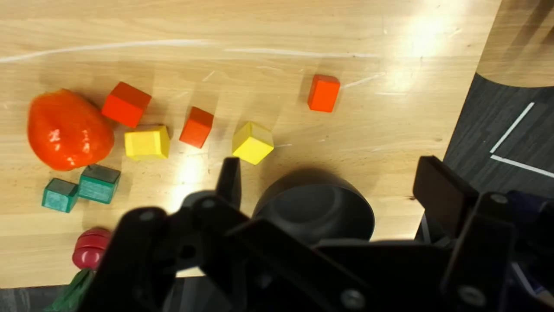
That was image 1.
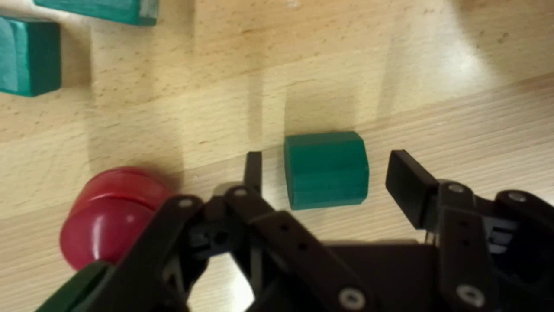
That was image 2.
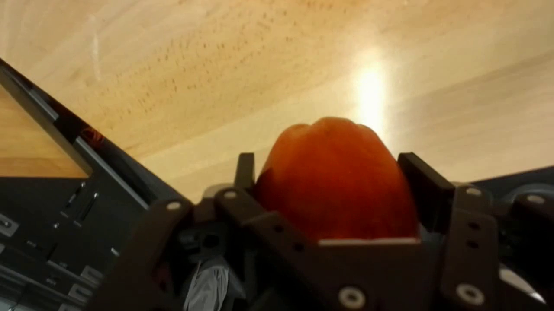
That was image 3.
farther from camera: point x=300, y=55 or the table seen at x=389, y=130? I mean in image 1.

table seen at x=389, y=130

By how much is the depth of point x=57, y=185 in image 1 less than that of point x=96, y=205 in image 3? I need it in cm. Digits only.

118.0

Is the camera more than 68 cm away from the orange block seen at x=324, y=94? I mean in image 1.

No.

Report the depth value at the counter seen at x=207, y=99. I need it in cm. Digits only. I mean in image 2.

16.8

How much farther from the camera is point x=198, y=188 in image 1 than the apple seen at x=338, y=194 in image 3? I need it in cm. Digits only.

33.5

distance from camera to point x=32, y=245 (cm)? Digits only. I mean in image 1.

48.6

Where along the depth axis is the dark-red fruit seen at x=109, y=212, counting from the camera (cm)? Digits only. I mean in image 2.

13.8

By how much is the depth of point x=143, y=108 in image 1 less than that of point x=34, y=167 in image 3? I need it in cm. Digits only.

35.0

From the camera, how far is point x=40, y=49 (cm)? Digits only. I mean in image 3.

26.0

